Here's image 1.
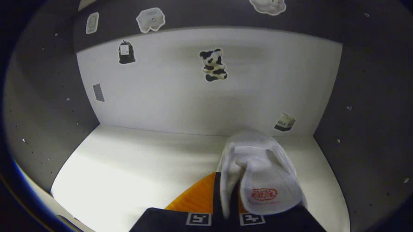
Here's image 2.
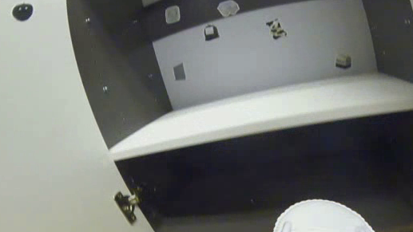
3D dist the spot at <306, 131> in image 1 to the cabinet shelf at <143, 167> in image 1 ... 30.2 centimetres
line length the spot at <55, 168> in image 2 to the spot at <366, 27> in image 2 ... 62.5 centimetres
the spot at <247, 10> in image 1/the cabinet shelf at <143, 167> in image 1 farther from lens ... The cabinet shelf at <143, 167> in image 1
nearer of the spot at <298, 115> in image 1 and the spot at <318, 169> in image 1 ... The spot at <318, 169> in image 1
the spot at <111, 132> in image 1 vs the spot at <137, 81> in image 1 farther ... The spot at <111, 132> in image 1
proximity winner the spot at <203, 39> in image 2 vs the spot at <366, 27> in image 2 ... The spot at <366, 27> in image 2
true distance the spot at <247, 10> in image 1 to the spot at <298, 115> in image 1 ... 20.7 centimetres
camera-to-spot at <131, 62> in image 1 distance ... 20.6 centimetres
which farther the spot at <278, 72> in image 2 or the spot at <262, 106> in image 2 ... The spot at <278, 72> in image 2
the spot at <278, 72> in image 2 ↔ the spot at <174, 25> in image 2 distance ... 28.0 centimetres
